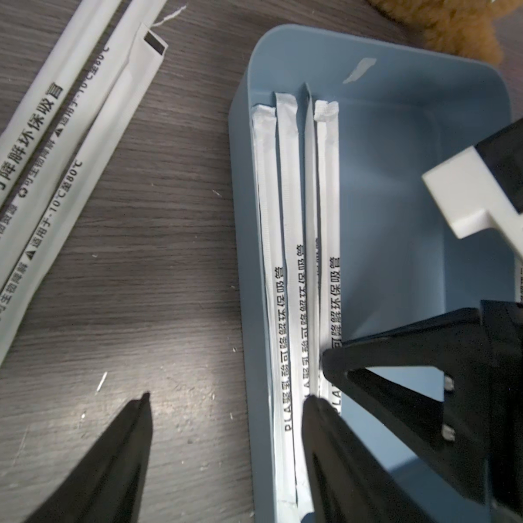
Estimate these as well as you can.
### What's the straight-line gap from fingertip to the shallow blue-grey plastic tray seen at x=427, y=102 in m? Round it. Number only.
0.23

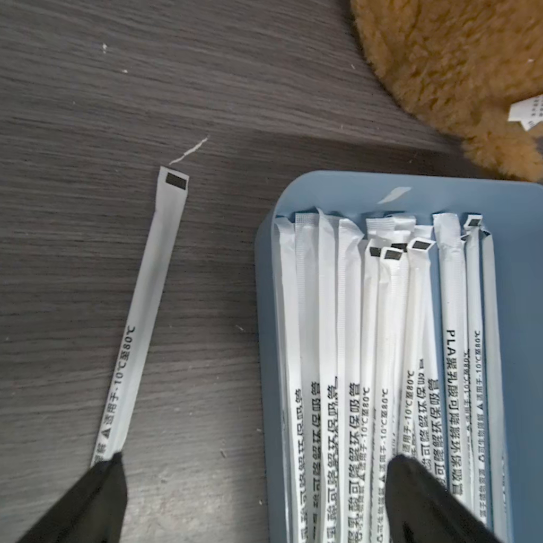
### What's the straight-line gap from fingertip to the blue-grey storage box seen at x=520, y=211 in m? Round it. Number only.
0.22

